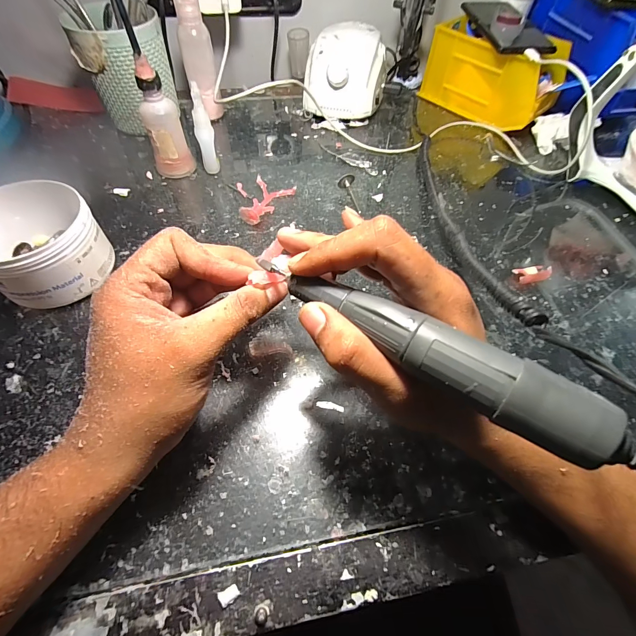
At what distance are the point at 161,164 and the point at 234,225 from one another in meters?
0.120

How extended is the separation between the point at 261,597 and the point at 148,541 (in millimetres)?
73

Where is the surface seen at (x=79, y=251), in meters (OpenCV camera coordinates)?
(-0.189, -0.053, 0.262)

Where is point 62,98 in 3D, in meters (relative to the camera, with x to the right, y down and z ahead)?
(-0.353, -0.302, 0.456)

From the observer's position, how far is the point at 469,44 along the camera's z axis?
17.10 inches

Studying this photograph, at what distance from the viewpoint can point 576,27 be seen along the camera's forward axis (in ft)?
1.500

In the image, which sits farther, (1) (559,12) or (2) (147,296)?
(1) (559,12)

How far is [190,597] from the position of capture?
184 mm

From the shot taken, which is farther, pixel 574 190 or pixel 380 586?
pixel 574 190

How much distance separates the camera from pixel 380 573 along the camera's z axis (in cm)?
19.4

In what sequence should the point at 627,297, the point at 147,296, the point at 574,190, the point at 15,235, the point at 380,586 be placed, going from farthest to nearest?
1. the point at 574,190
2. the point at 627,297
3. the point at 15,235
4. the point at 380,586
5. the point at 147,296

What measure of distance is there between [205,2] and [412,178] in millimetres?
321

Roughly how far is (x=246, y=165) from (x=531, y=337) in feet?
1.173

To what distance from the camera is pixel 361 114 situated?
45.4 centimetres

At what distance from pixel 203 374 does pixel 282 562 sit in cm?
12.4

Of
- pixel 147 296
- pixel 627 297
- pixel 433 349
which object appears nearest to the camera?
pixel 433 349

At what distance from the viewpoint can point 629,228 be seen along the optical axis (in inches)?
14.73

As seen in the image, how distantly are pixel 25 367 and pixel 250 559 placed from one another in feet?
0.714

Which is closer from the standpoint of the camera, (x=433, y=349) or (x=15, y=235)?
(x=433, y=349)

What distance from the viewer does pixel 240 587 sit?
0.615 ft

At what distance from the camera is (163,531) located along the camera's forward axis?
0.652 ft

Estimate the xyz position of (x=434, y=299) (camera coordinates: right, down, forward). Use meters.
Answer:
(0.052, -0.008, 0.147)

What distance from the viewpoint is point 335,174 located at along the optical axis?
403 mm
